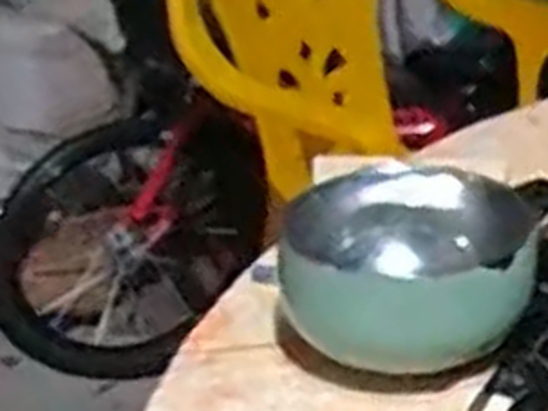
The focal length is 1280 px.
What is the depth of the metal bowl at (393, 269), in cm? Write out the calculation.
Endpoints: (276, 268), (536, 268)
Actual size ≈ 13.1 cm
Size in pixels = 536 − 276 = 260 px
Distance = focal length × actual size ÷ size in pixels = 1280 × 13.1 ÷ 260 = 64.5 cm
